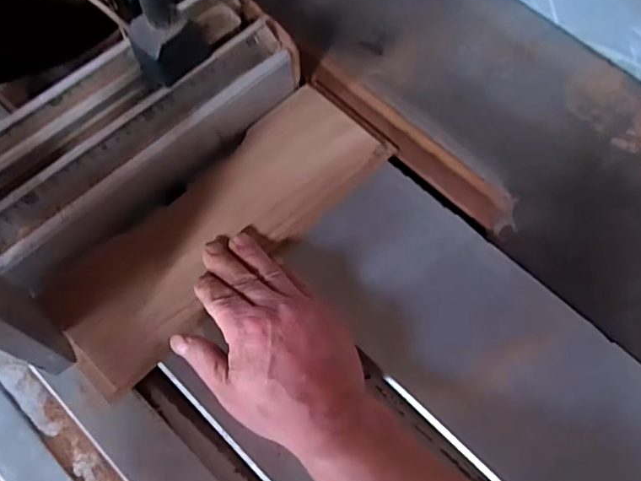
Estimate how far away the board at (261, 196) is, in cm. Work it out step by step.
Edge pixels: (77, 363), (351, 117)
Physical size ≈ 29.1 cm
Size in the image = sqrt((351 - 77)^2 + (363 - 117)^2) = 368 px
Focal length ≈ 520 px
Depth = focal length * physical size / size in the image = 520 * 29.1 / 368 = 41.1 cm
